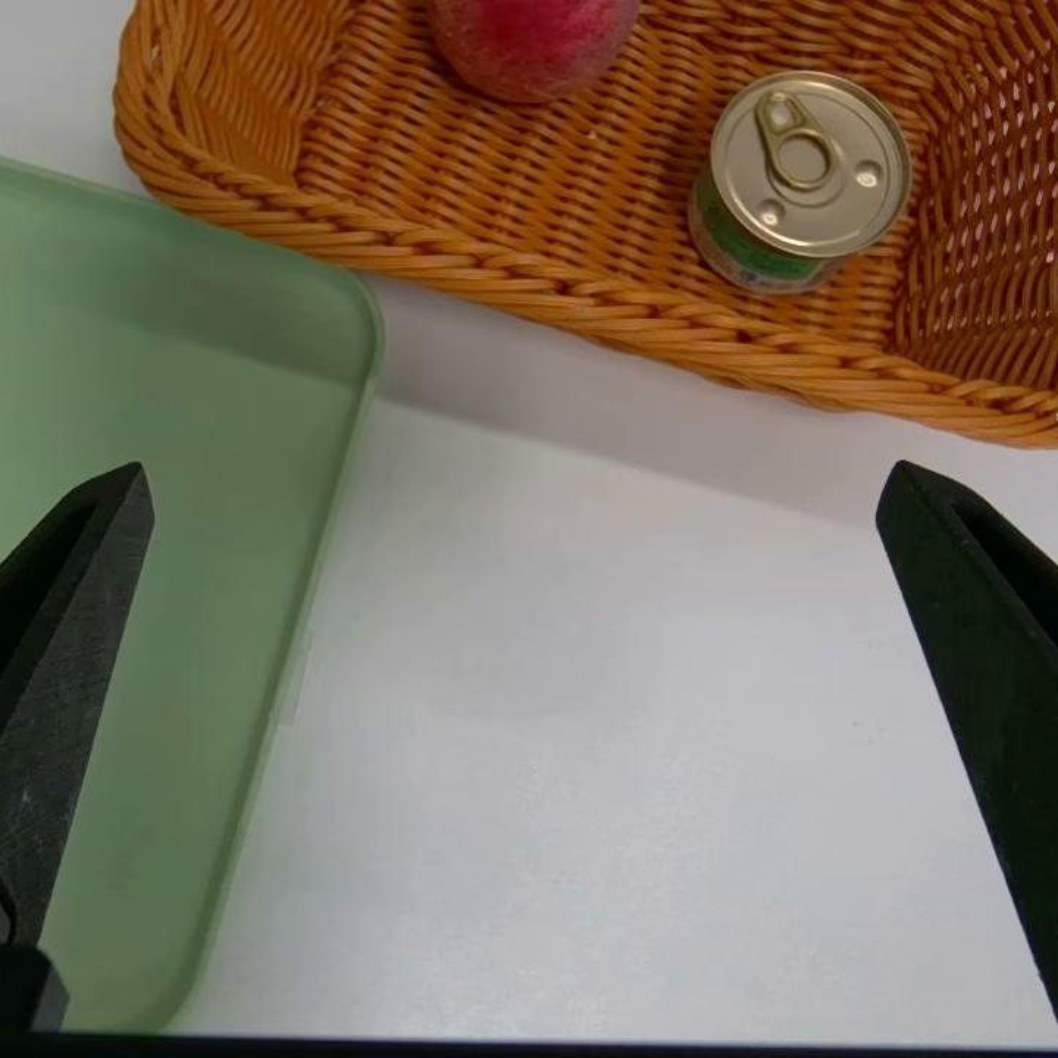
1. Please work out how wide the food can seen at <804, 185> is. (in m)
Roughly 0.063 meters.
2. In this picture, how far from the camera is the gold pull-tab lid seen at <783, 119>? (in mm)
The gold pull-tab lid seen at <783, 119> sits about 312 millimeters away.
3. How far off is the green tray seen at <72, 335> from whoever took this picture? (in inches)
About 12.8 inches.
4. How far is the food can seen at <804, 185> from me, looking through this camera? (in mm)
Estimated at 308 millimeters.
